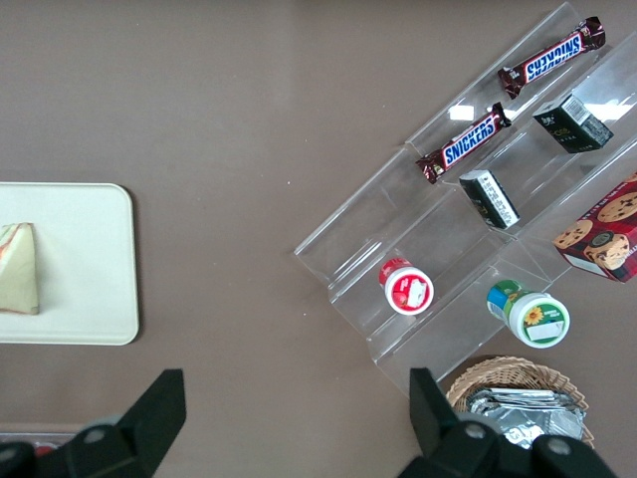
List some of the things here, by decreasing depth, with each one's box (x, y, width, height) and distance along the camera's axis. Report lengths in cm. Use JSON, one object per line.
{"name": "wicker basket", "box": [447, 357, 147, 90], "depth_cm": 61.3}
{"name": "clear plastic organizer", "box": [295, 4, 342, 388], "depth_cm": 59.7}
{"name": "chocolate candy bar", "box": [416, 103, 95, 80], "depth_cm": 50.9}
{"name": "chocolate candy bar", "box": [459, 170, 61, 59], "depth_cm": 43.7}
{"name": "white red-lidded container", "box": [379, 257, 55, 58], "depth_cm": 41.0}
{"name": "white green-lidded container", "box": [487, 280, 83, 69], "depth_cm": 37.9}

